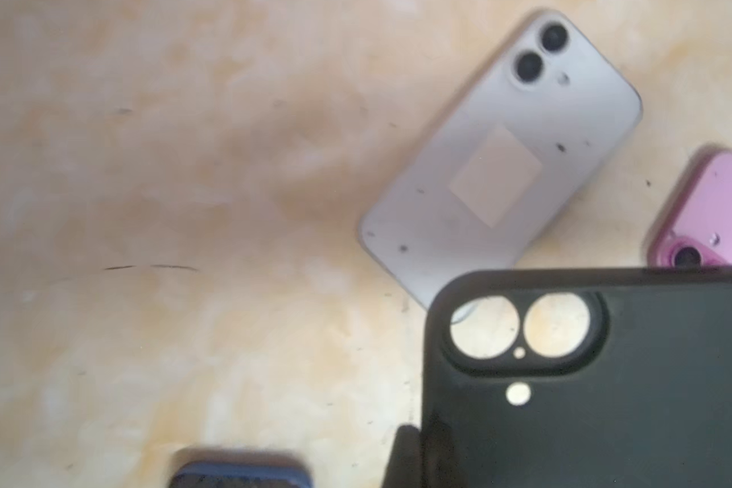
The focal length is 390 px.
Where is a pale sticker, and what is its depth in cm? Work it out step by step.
Position in the image: (496, 174)
Edge pixels: (468, 207), (522, 144)
Span in the image = sqrt((522 - 468)**2 + (207 - 144)**2) = 83 px
True span ~ 4.0 cm
Depth = focal length * true span / span in the image = 390 * 4.0 / 83 = 18.8 cm
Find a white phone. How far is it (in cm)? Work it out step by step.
Position in the image: (566, 128)
Edge pixels: (397, 280), (598, 52)
Span in the image = sqrt((598 - 397)**2 + (280 - 52)**2) = 304 px
True span ~ 14.4 cm
Depth = focal length * true span / span in the image = 390 * 14.4 / 304 = 18.5 cm
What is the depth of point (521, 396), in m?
0.094
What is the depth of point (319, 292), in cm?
19.6
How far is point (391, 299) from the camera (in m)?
0.198
